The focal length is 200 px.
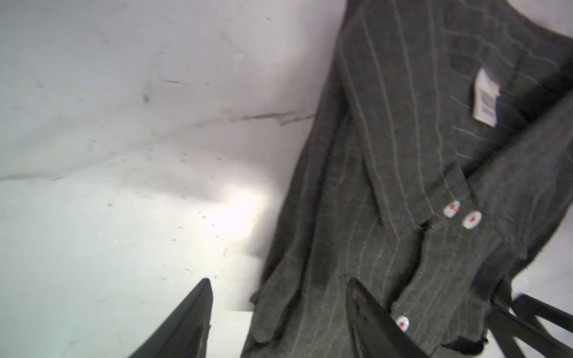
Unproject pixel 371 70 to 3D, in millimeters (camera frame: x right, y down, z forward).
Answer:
(36, -40, 81)

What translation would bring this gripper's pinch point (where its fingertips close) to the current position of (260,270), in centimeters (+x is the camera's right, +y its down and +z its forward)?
(-1.6, 1.7, 6.3)

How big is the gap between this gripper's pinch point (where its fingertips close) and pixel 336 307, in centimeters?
6.4

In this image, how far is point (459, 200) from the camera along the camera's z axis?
0.11 m

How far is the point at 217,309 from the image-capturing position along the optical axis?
6.30 inches

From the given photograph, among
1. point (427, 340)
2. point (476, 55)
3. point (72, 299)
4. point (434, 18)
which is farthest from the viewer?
point (427, 340)

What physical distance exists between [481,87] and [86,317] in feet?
0.92

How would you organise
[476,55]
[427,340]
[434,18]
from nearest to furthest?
1. [434,18]
2. [476,55]
3. [427,340]

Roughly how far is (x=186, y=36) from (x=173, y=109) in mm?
35

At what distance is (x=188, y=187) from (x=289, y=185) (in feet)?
0.21

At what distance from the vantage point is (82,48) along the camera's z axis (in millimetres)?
97

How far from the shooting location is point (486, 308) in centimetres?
17.5

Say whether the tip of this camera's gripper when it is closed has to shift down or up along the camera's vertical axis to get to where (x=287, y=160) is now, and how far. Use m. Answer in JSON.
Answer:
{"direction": "up", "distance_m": 0.061}

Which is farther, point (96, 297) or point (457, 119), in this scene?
point (96, 297)

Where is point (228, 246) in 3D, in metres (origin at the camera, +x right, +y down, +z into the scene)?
(-0.039, 0.047, 0.145)

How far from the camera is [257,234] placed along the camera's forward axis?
0.482 ft

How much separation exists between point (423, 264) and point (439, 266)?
0.040ft

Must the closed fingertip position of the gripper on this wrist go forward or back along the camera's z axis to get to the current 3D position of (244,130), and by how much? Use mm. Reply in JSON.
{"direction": "forward", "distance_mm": 29}

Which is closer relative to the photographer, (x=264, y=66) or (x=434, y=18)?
(x=434, y=18)

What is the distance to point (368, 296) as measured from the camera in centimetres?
7.9

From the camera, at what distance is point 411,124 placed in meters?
0.09

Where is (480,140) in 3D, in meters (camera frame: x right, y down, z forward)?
(0.116, -0.020, 0.117)

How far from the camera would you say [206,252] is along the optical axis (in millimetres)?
143

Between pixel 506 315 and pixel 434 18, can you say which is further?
pixel 506 315

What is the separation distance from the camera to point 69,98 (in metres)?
0.10

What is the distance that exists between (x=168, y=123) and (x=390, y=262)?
16.1 cm

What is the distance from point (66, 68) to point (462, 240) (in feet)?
0.80
